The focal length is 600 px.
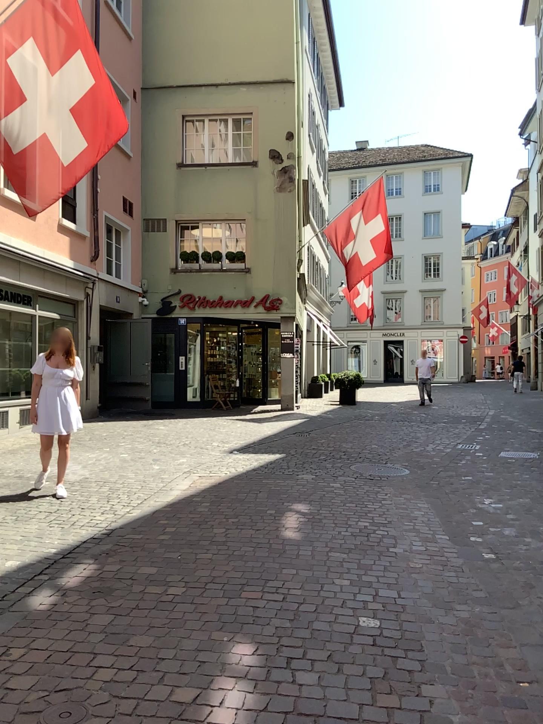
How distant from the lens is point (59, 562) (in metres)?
3.99

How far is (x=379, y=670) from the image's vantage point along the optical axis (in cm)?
263

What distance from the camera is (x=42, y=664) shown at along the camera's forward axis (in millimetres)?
2688

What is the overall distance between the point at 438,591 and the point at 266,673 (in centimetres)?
140

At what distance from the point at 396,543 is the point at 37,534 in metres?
2.68

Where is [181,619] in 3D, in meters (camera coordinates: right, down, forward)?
(-0.48, 1.35, 3.12)

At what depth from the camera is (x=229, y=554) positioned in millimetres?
4109

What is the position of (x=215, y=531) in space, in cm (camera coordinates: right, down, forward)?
(-44, 131, 458)

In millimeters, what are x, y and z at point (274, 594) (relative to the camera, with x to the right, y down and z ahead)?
(10, 1346, 3463)

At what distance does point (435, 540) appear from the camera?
175 inches

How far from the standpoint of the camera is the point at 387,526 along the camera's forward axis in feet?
15.5

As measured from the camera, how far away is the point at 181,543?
434cm

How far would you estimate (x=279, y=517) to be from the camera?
16.1 feet

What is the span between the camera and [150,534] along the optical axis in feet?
14.9

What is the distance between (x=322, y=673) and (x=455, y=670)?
0.60 m
